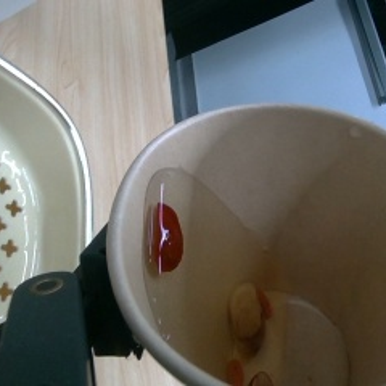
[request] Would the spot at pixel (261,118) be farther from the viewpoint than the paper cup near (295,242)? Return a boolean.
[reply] false
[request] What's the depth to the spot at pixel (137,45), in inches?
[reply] It's 19.4 inches away.
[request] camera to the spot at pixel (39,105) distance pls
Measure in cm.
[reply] 16.9 centimetres, roughly.
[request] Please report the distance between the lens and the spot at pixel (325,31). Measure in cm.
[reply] That's 146.9 centimetres.
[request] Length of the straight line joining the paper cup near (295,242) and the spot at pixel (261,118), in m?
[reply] 0.050 metres or so.
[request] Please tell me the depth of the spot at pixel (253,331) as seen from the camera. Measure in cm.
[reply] It's roughly 11.3 centimetres from the lens.
